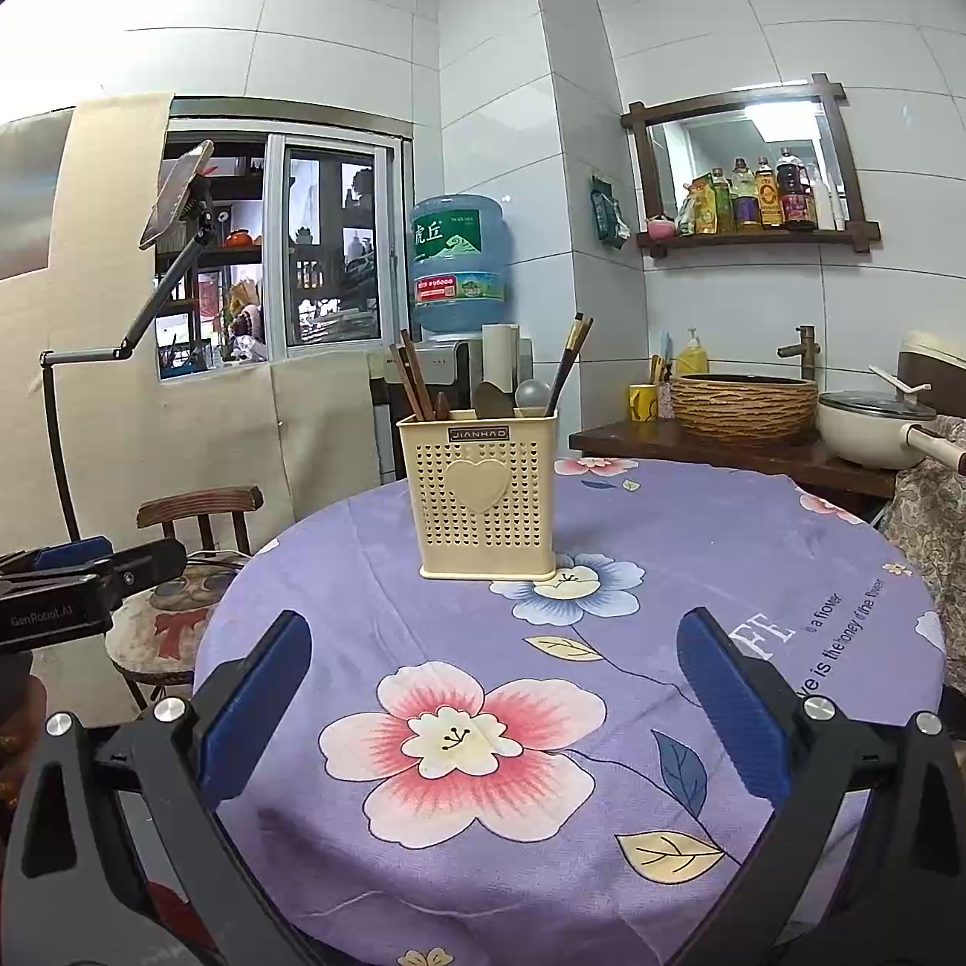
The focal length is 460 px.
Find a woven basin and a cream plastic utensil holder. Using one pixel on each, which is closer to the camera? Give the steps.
Woven basin: at (734, 410), depth ≈ 86.1 cm
Cream plastic utensil holder: at (482, 478), depth ≈ 40.4 cm
Depths: 40.4 < 86.1
Closer: cream plastic utensil holder
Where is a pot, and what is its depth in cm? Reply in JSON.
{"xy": [874, 431], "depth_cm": 61.4}
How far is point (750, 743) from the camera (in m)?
0.067
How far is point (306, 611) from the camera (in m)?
0.385
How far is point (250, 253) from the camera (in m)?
1.093
